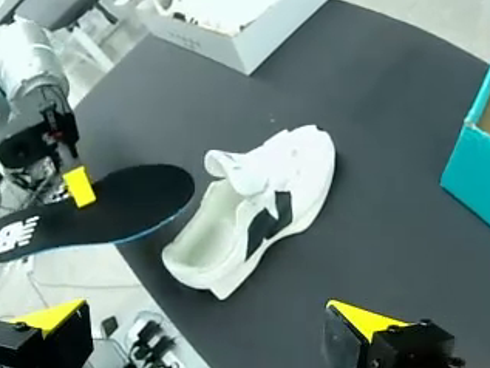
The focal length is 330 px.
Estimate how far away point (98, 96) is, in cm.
79.8
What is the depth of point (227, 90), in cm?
61.8
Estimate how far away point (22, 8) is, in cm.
187.0
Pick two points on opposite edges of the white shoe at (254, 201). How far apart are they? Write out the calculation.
Physical span ≈ 24.1 cm
Edges: (213, 293), (286, 131)
Apparent span = sqrt((286 - 213)^2 + (293 - 131)^2) = 178 px
